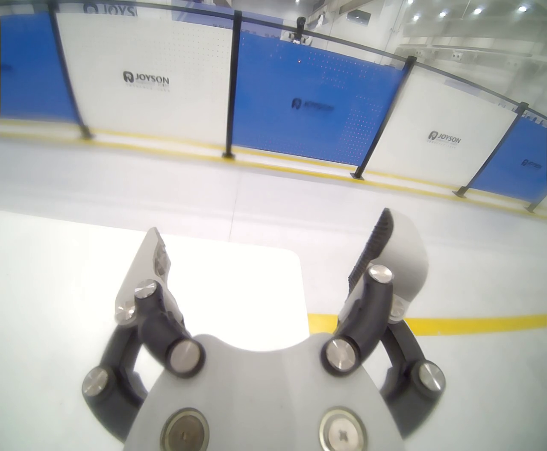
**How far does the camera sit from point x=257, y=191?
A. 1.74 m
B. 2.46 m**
A

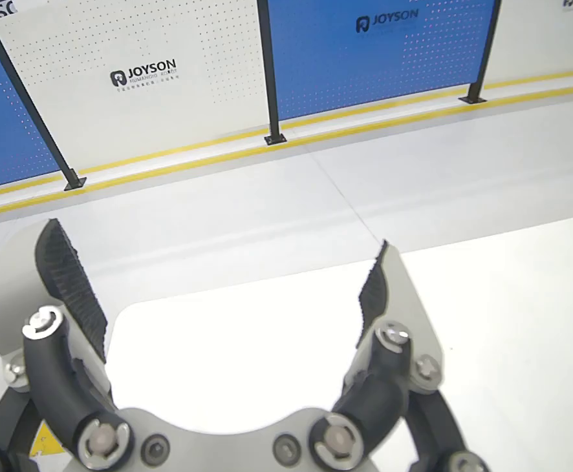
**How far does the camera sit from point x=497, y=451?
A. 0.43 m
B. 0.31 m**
B

